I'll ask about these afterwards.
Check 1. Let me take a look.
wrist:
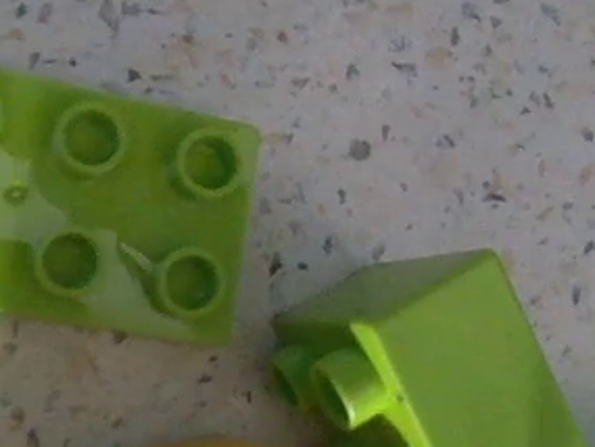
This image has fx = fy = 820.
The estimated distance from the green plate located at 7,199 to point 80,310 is 17 mm.
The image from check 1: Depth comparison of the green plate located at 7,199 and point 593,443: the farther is point 593,443.
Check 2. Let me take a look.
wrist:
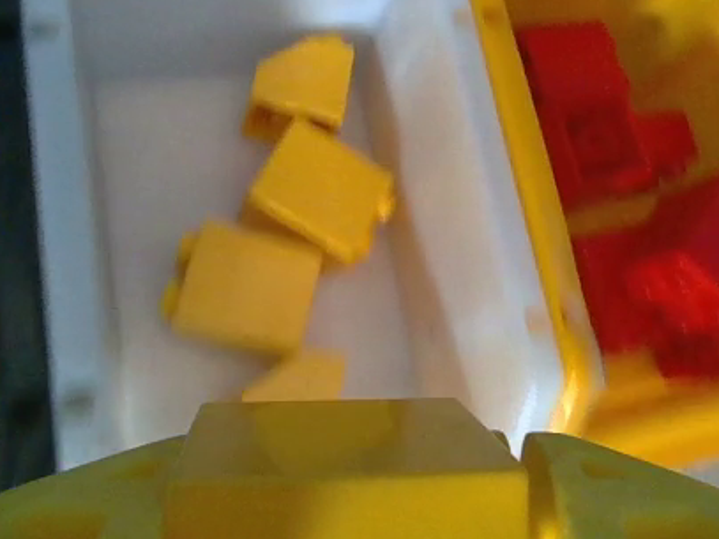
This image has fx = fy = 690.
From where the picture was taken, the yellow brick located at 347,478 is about 69 mm away.
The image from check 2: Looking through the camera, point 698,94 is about 257 mm away.
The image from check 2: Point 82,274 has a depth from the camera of 152 mm.
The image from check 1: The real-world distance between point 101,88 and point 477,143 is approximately 62 mm.
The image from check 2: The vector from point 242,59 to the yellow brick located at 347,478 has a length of 193 mm.
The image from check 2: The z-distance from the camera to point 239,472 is 70 mm.
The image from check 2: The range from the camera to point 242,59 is 234 mm.
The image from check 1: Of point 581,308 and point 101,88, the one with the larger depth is point 581,308.
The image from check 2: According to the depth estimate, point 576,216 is 259 mm from the camera.
